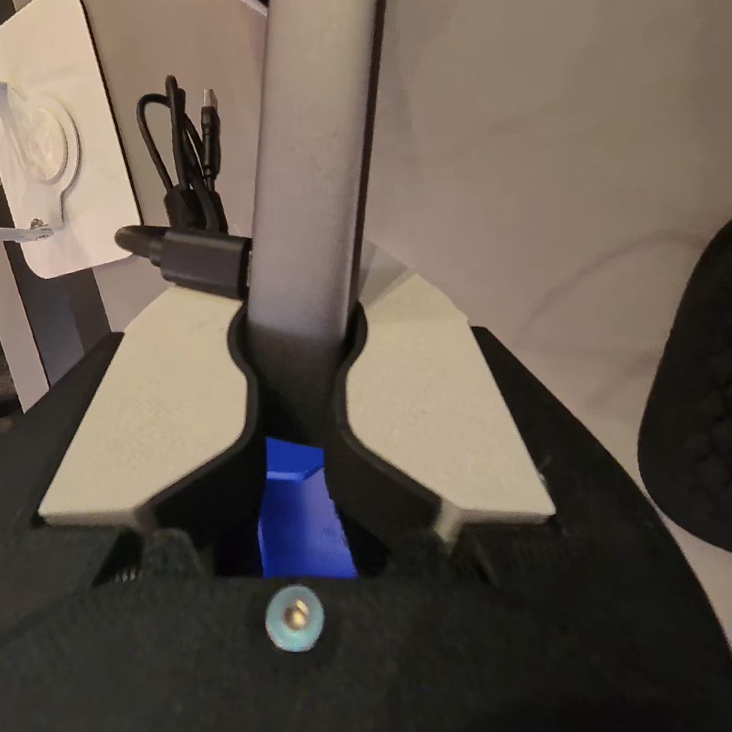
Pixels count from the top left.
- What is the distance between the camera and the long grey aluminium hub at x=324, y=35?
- 7.4 centimeters or so.
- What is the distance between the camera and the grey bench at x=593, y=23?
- 23.0 centimeters or so.
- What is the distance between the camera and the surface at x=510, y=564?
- 6.5 centimeters or so.
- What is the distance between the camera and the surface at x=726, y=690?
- 5.9 centimeters or so.
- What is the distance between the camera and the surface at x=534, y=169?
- 26.4 centimeters or so.
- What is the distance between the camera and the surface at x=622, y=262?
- 27.0 centimeters or so.
